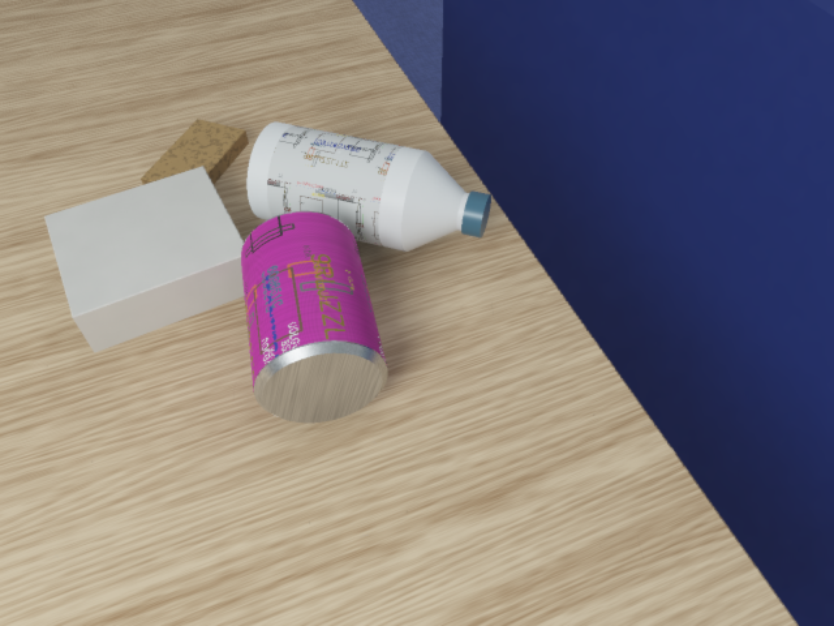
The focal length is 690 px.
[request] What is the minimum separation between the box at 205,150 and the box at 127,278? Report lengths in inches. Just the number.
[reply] 0.2
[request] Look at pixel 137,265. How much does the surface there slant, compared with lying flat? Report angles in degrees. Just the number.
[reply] 0
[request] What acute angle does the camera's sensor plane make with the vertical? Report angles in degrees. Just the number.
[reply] 51
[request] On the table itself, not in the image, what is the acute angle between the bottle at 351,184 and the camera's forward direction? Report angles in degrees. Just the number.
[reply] 72
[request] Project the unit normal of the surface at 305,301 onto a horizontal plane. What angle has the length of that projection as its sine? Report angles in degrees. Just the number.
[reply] 1
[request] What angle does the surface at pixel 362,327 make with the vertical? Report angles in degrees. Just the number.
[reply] 42
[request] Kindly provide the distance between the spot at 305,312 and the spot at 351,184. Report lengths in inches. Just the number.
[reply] 4.8
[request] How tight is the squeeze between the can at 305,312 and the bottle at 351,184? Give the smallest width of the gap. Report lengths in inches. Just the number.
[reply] 0.7
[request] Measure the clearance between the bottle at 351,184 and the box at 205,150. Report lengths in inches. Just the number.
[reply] 2.3
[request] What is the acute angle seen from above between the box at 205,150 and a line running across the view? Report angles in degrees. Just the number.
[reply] 70
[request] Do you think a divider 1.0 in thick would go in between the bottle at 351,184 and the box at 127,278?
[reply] No
